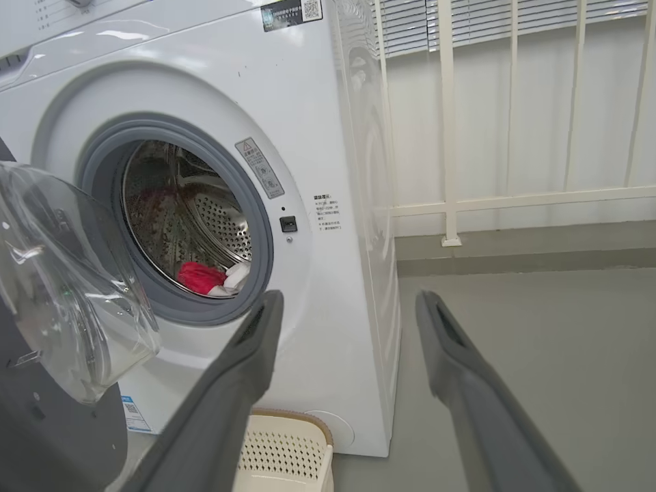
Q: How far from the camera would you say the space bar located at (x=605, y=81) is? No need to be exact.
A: I can't see the space bar here.
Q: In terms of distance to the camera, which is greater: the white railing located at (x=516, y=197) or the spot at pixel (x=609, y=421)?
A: That's the white railing located at (x=516, y=197).
